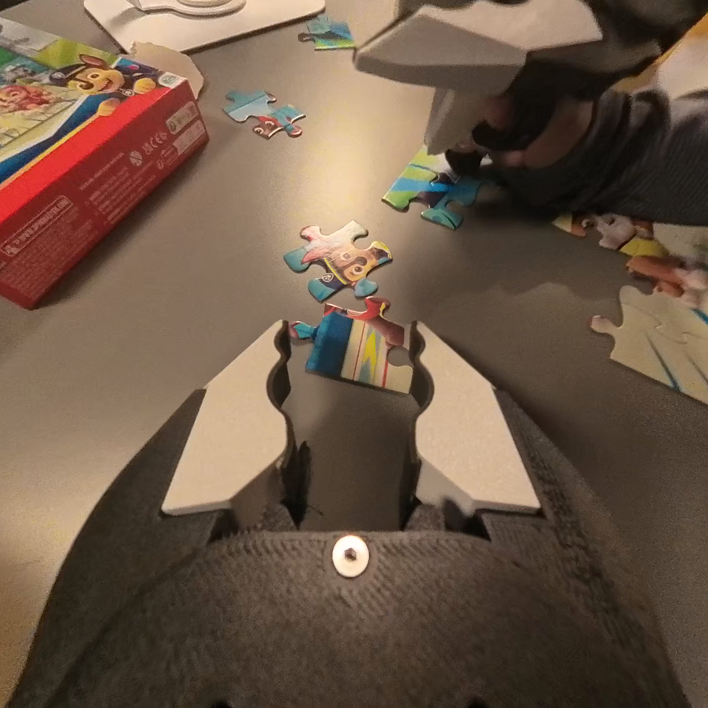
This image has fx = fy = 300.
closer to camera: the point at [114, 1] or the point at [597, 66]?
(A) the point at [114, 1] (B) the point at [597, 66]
(B) the point at [597, 66]
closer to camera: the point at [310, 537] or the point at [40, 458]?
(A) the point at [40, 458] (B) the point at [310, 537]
(B) the point at [310, 537]
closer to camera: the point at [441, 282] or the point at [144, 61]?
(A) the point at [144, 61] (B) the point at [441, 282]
(B) the point at [441, 282]
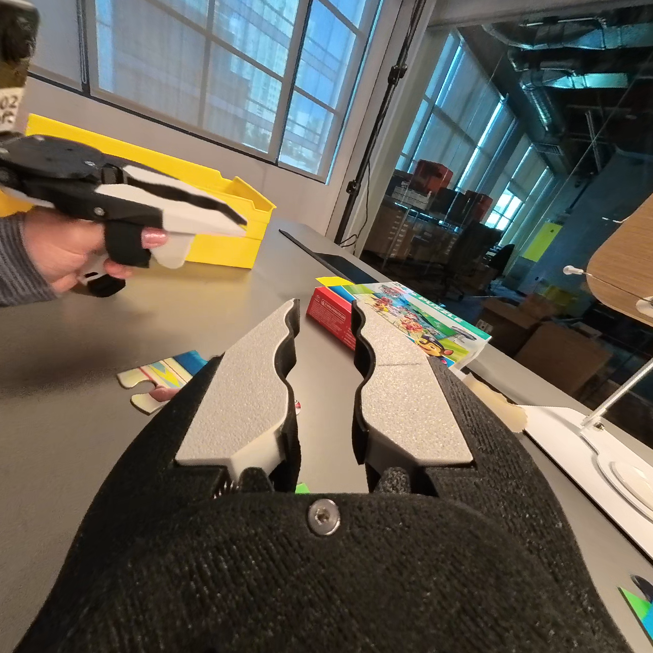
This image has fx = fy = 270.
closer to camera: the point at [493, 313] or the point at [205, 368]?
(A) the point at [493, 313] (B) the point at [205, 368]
(B) the point at [205, 368]
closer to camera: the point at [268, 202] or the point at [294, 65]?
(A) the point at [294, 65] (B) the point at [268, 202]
(B) the point at [268, 202]
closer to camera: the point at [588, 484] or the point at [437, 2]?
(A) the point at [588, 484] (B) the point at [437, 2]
(A) the point at [588, 484]
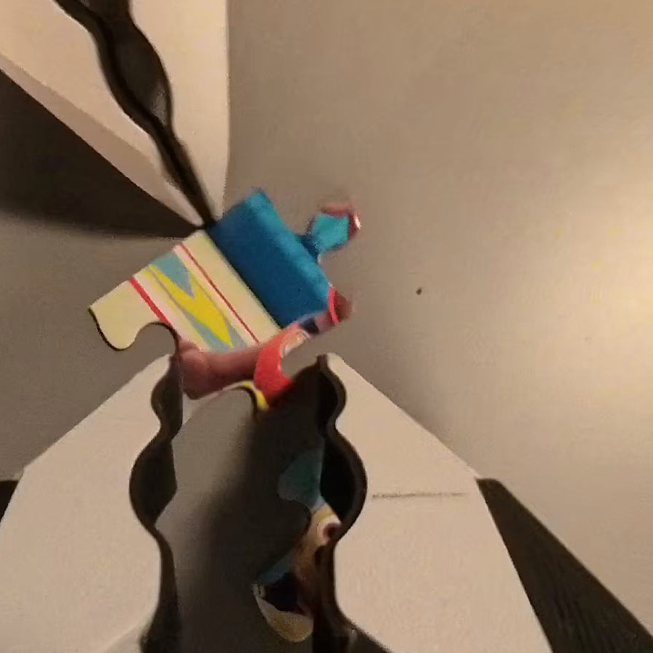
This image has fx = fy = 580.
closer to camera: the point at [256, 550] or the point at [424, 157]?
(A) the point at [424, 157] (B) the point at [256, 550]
(B) the point at [256, 550]
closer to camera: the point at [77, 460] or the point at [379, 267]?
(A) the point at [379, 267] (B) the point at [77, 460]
(B) the point at [77, 460]
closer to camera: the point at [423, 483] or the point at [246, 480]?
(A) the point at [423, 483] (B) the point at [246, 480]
(A) the point at [423, 483]
